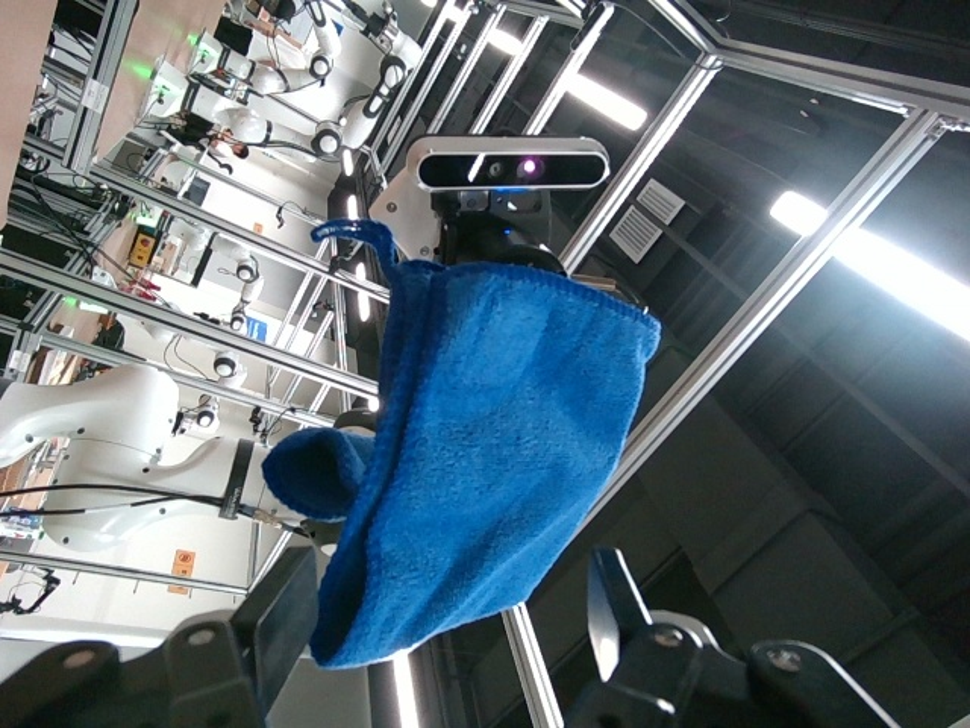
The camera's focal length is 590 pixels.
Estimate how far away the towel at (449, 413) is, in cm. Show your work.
Actual span ≈ 12.2 cm
Endpoints: (381, 659), (492, 263)
Span in the image = √((492 - 381)² + (659 - 263)²) = 411 px
Depth = focal length · actual span / span in the image = 590 · 12.2 / 411 = 17.5 cm
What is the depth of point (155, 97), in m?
2.226
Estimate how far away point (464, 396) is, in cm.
18.0
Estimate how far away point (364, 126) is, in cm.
243.7
